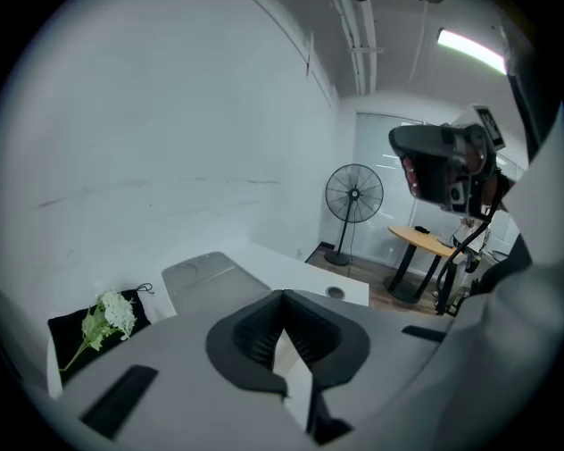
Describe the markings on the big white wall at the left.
It has faint, dark horizontal scuff marks running across it.
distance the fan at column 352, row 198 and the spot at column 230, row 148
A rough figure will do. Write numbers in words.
five feet
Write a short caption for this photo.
Robot gripper's view of a white-walled workspace
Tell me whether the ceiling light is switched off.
No, the ceiling light is glowing.
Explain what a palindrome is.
A palindrome is a word or phrase that reads the same forwards and backwards, such as "level".
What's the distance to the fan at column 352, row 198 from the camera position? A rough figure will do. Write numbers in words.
five feet
